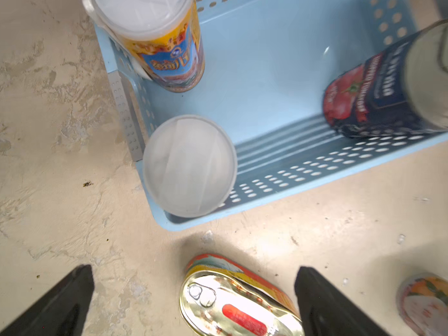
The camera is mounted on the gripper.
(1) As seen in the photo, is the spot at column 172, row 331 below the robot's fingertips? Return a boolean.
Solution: True.
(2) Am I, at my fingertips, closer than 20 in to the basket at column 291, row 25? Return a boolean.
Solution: True
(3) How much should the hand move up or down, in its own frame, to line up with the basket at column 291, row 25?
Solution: The up/down offset of the basket at column 291, row 25 from the tool axis, in gripper coordinates, is 10.0 cm up.
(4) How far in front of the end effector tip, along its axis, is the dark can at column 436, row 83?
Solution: 8.3 cm.
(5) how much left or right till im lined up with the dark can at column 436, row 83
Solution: 15.7 cm right to line up with the dark can at column 436, row 83.
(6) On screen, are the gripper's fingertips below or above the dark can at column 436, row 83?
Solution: In the photo, the gripper's fingertips are below the dark can at column 436, row 83.
